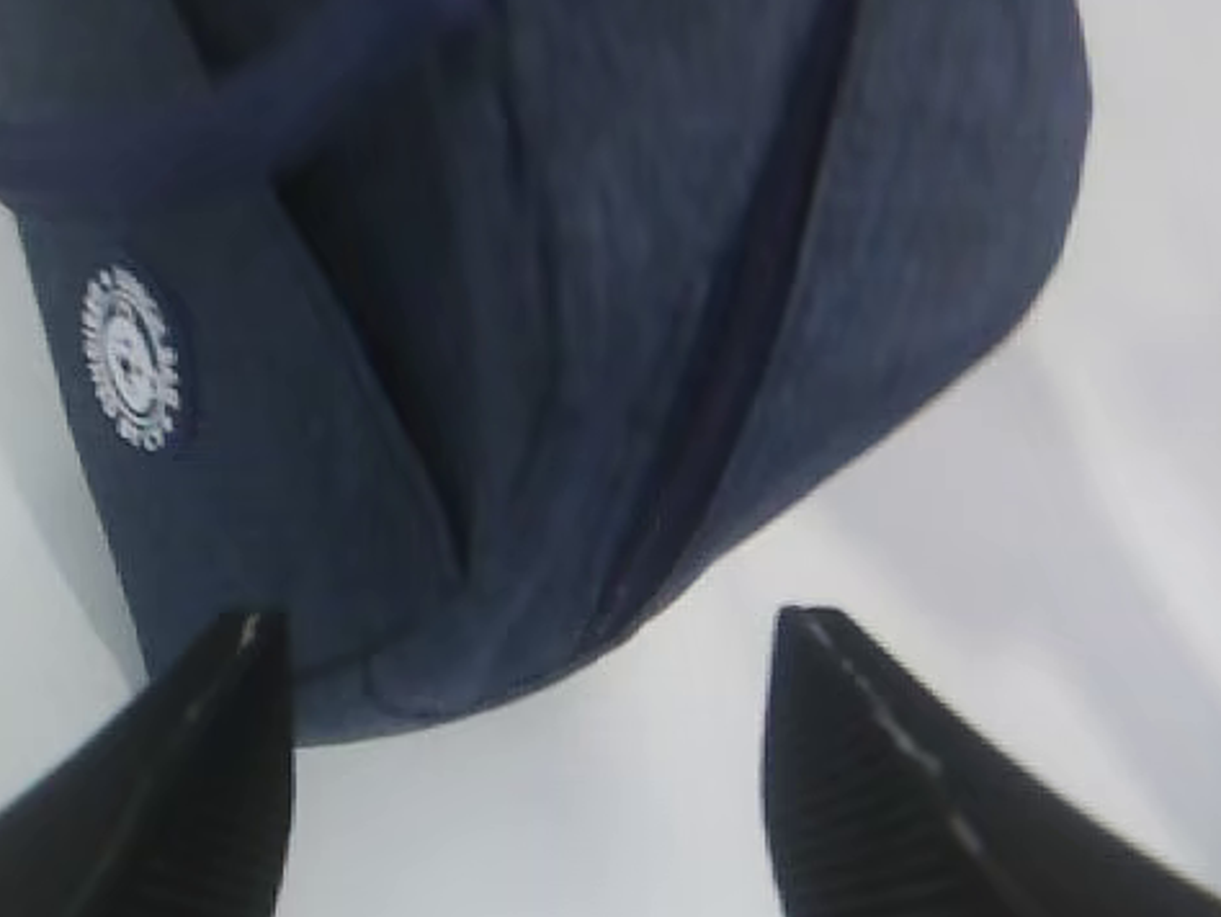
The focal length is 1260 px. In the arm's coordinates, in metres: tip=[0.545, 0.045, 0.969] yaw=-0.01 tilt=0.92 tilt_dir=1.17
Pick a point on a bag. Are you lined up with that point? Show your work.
Bag: at (511, 176)
Spot straight below the gripper: (101, 865)
Error right in the image: about 0.000 m
Error up in the image: about 0.063 m
Image right, in the arm's axes = (cos(yaw), sin(yaw)) = (cos(-0.01), sin(-0.01)) = (1.000, -0.010)
Image up, in the arm's axes = (-sin(yaw), cos(yaw)) = (0.010, 1.000)
Move = error right * image right + error up * image up = 0.000 * (1.000, -0.010) + 0.063 * (0.010, 1.000) = (0.001, 0.063) m
Goal = tip + move = (0.545, 0.045) + (0.001, 0.063) = (0.546, 0.108) m
Length of the move = sqrt(0.001^2 + 0.063^2) = 0.063 m
Lined up (within 0.02 m)? 0.063 >= 0.02, so no
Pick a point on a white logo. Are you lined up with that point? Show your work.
White logo: at (132, 356)
Spot straight below the gripper: (101, 865)
Error right in the image: about -0.022 m (as if seen from straight overhead; perspective puts the point's pixel right of the landing spot)
Error up in the image: about 0.086 m
Image right, in the arm's axes = (cos(yaw), sin(yaw)) = (cos(-0.01), sin(-0.01)) = (1.000, -0.010)
Image up, in the arm's axes = (-sin(yaw), cos(yaw)) = (0.010, 1.000)
Move = error right * image right + error up * image up = -0.022 * (1.000, -0.010) + 0.086 * (0.010, 1.000) = (-0.021, 0.086) m
Goal = tip + move = (0.545, 0.045) + (-0.021, 0.086) = (0.524, 0.131) m
Length of the move = sqrt((-0.021)^2 + 0.086^2) = 0.089 m
Lined up (within 0.02 m)? 0.089 >= 0.02, so no
